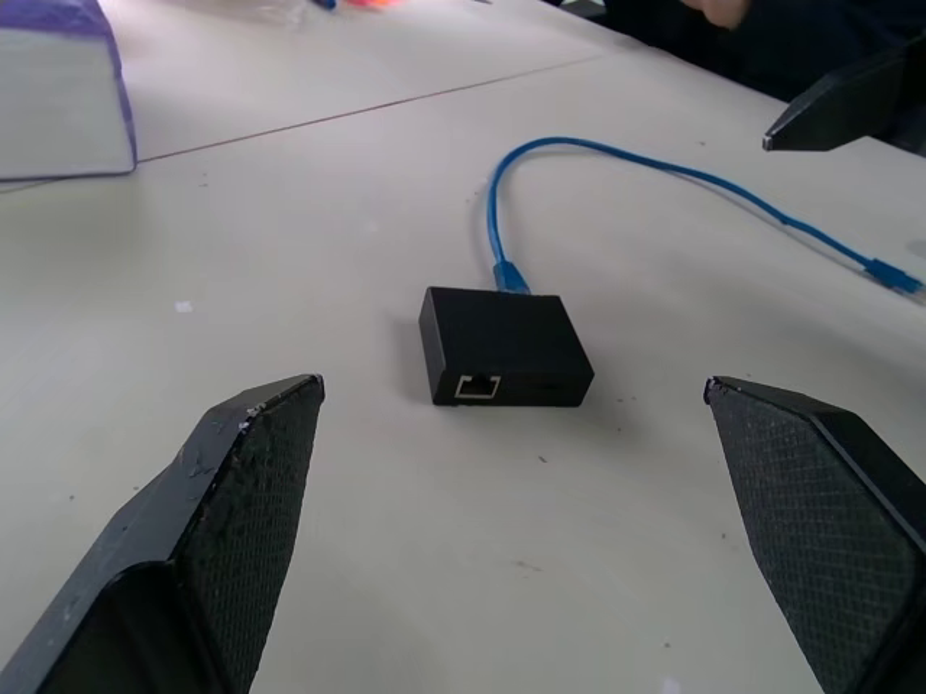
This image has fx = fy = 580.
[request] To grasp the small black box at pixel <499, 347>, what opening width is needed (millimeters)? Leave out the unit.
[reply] 51
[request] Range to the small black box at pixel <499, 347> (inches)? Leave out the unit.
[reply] 7.0
